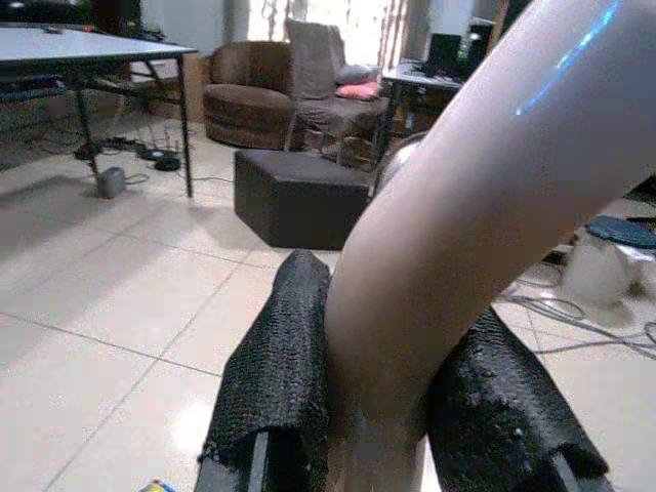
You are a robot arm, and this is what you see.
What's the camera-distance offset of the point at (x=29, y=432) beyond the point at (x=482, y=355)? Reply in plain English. Depth difference is 0.838 m.
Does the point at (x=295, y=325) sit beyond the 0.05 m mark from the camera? yes
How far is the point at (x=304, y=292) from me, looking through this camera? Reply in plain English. The point at (x=304, y=292) sits about 0.075 m away.
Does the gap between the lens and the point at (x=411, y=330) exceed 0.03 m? yes
